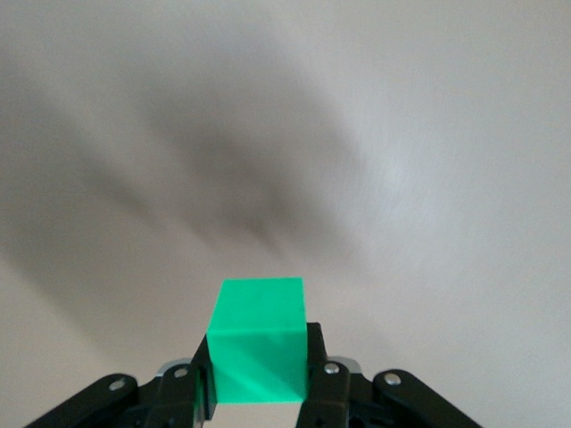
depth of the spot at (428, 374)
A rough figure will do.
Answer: 25 cm
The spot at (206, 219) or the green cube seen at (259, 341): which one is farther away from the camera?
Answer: the spot at (206, 219)
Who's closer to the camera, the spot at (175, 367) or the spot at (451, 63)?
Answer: the spot at (175, 367)
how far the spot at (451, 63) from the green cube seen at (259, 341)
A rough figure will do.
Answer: 19 cm
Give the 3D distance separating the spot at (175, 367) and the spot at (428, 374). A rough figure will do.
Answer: 20 cm
